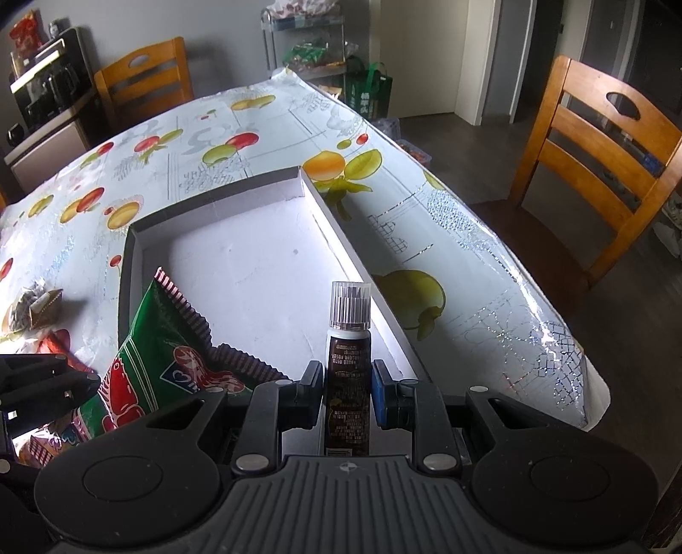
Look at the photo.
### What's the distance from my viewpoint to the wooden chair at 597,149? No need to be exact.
54 cm

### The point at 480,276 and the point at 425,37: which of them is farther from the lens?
the point at 425,37

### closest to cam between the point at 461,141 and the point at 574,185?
the point at 574,185

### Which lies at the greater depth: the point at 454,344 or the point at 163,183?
the point at 163,183

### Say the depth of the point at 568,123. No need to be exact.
58 cm

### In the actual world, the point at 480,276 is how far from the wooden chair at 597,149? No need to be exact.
68 cm

